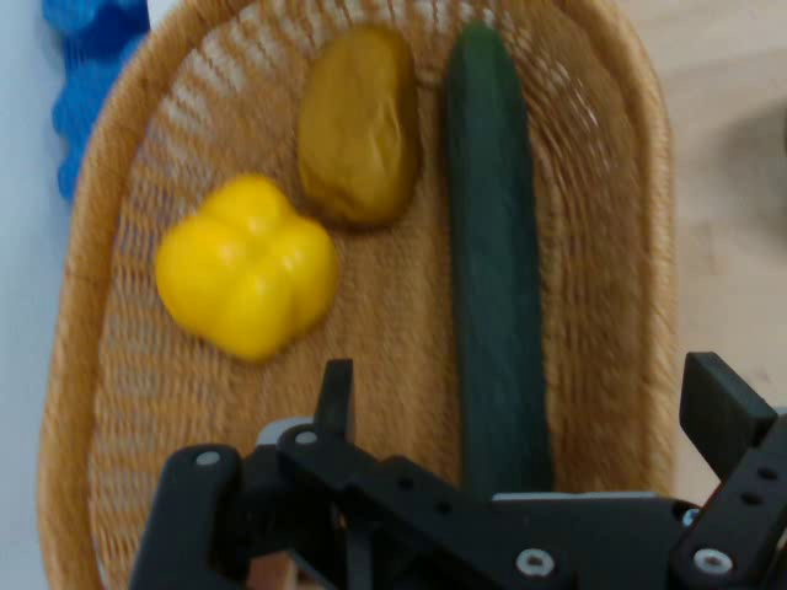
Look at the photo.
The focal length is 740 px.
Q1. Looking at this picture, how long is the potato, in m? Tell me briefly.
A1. At its longest, the potato measures roughly 0.096m.

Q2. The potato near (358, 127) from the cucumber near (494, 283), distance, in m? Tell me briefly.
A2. From the potato to the cucumber it is 0.097m.

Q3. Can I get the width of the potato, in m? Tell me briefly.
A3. Width-wise, the potato comes in at 0.057m.

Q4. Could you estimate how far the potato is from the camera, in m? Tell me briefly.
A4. From the lens, the potato is about 0.337m away.

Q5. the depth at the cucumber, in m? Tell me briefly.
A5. The camera is separated from the cucumber by 0.304m.

